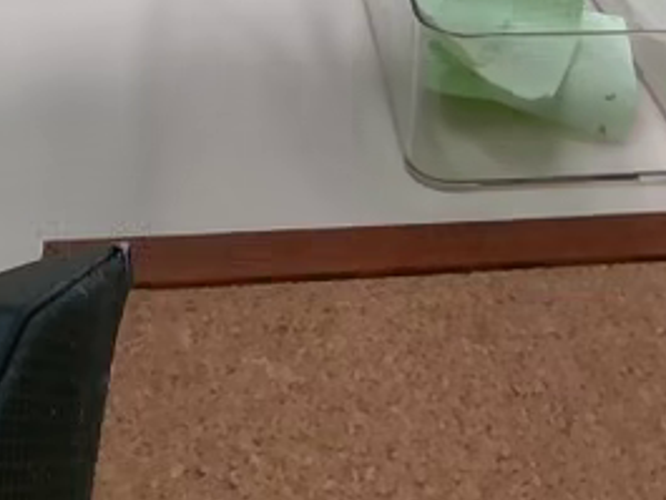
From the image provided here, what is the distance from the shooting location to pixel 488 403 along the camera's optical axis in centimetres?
23.2

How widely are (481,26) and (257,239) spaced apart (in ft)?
0.440

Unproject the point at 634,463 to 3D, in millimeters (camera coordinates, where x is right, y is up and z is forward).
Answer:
(67, -47, 221)

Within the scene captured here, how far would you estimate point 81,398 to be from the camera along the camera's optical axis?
0.087m

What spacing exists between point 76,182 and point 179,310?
7.2 cm

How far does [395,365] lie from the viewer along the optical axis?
240 millimetres

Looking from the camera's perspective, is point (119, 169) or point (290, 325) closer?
point (290, 325)

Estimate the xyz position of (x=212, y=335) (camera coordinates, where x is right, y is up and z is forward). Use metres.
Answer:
(-0.030, -0.021, 0.246)

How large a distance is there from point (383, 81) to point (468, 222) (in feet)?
0.296

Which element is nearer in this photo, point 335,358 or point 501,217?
point 335,358

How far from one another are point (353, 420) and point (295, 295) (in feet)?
0.139

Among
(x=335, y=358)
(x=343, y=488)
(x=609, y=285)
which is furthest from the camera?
(x=609, y=285)

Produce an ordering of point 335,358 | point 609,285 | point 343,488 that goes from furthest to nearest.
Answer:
1. point 609,285
2. point 335,358
3. point 343,488

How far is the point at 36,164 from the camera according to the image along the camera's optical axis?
30.8 centimetres

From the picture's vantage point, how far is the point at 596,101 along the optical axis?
31.5 centimetres

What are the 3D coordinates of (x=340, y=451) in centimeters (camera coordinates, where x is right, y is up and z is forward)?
(0.2, -4.4, 22.1)

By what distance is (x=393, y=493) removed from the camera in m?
0.214

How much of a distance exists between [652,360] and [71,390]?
18.9cm

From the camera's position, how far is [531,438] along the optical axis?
22.5 centimetres

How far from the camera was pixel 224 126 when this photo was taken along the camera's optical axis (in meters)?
0.325

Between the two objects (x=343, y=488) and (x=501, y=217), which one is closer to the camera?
(x=343, y=488)

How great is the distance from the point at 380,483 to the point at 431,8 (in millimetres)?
207

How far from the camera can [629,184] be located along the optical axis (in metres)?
0.312
